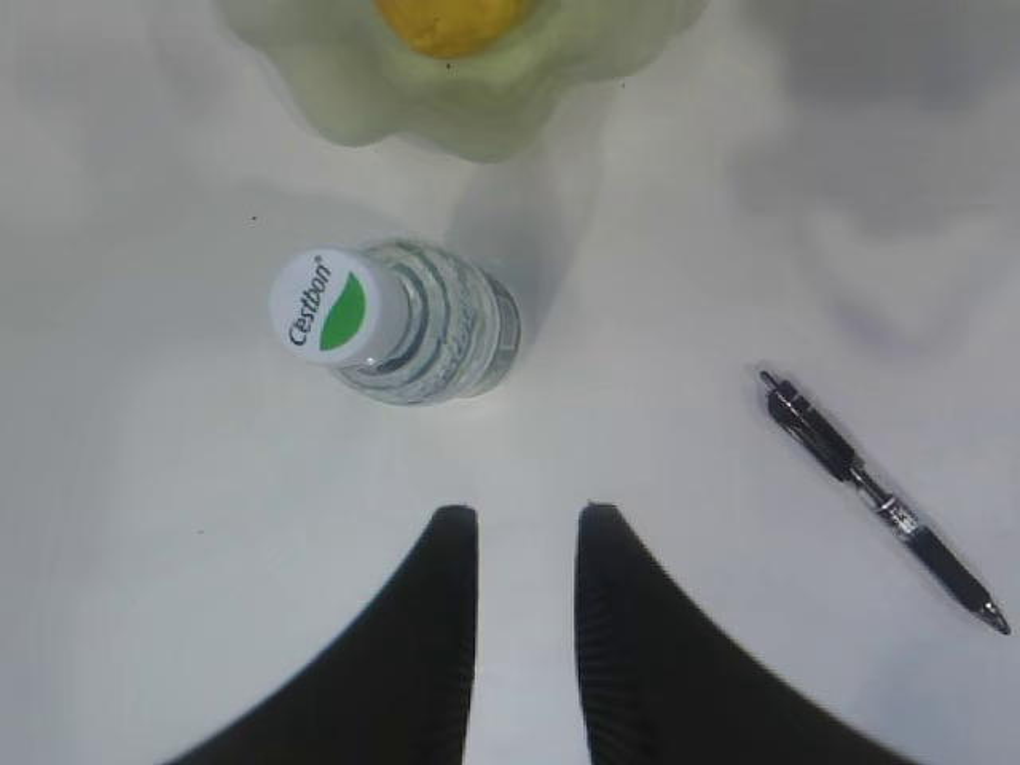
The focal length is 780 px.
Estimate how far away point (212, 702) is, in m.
0.404
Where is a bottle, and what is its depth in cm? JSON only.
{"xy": [405, 319], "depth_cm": 21.9}
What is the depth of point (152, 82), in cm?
41.2
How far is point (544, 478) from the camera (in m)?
0.375
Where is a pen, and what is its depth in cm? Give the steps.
Pixel: (791, 410)
Edge pixels: (769, 388), (1011, 630)
Size in the image = √((1011 - 769)² + (630 - 388)²) = 342 px
Physical size ≈ 14.2 cm
Depth = focal length · physical size / size in the image = 780 · 14.2 / 342 = 32.4 cm
